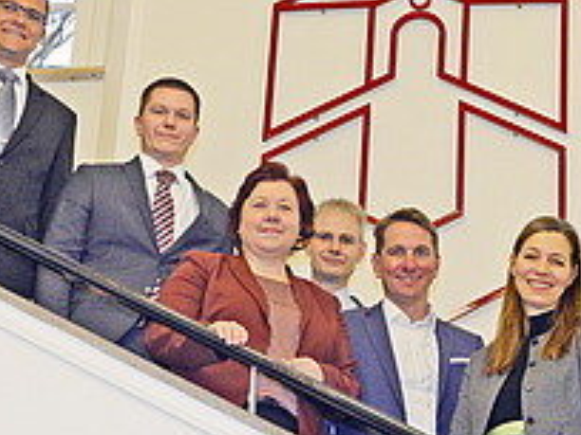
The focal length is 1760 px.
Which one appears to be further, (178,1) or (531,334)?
(178,1)

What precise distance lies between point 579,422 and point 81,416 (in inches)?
41.1

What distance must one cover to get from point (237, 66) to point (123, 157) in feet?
2.02

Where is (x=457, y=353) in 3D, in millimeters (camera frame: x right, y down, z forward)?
(391, 322, 4150)

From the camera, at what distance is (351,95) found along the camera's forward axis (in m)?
6.55

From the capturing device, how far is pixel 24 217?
4354 mm

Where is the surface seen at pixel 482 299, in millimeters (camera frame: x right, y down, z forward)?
(664, 285, 6096)

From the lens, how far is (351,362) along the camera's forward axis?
3971 mm

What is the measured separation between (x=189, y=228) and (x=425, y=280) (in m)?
0.60

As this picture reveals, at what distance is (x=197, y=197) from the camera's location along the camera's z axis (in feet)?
14.4

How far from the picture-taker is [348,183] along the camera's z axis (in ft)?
21.1

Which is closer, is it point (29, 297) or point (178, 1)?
point (29, 297)

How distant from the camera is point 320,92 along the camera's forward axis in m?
6.59

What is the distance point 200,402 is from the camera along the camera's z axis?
3646mm

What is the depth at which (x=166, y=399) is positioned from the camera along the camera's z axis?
367cm

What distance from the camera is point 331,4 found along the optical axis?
6.72 m

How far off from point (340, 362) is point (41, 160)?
981 millimetres

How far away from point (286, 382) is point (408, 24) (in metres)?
3.32

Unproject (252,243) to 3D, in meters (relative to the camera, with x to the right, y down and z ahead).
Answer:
(-0.08, 0.06, 4.03)

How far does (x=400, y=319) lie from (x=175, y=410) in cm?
72
